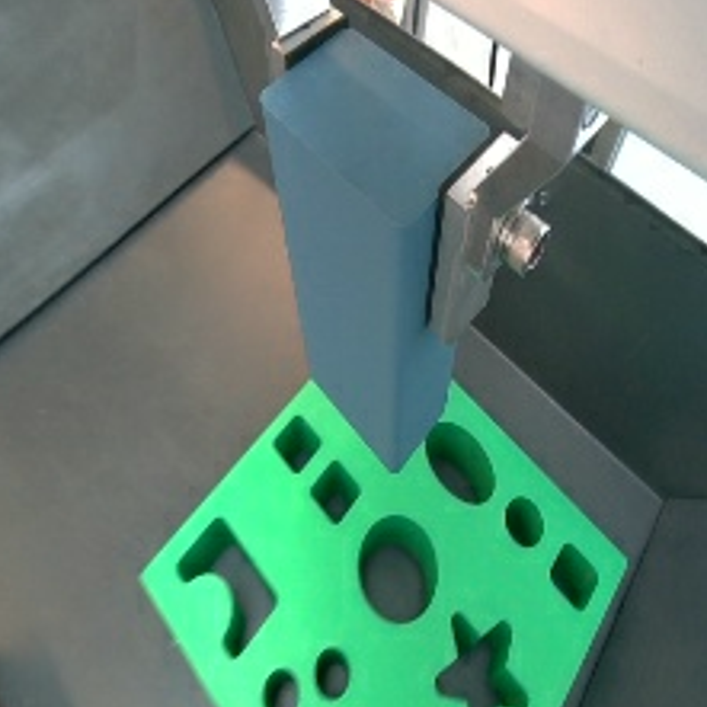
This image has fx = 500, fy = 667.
Of the surface at (663, 583) and the surface at (247, 155), which is a longer way from the camera?
[A] the surface at (663, 583)
[B] the surface at (247, 155)
B
Can you tell how far the surface at (20, 683) is from the camera?
[A] 35 centimeters
[B] 18 centimeters
[C] 10 centimeters
[D] 5 centimeters
A
Need the closer of the surface at (478, 519) and the surface at (4, 7) to the camera.
[A] the surface at (478, 519)
[B] the surface at (4, 7)
A
What's the as-the-crow-flies distance from the surface at (187, 436) to the surface at (663, 583)?
[A] 178 centimeters
[B] 37 centimeters
[C] 82 centimeters
B
Is the surface at (187, 436) more remote from the camera than the surface at (110, 174)?
[A] No
[B] Yes
A
Measure the surface at (110, 174) to the surface at (478, 519), straight line.
[A] 82 centimeters
[B] 42 centimeters
B
need distance the surface at (4, 7) to the surface at (20, 683)
[A] 22 centimeters
[B] 42 centimeters
B
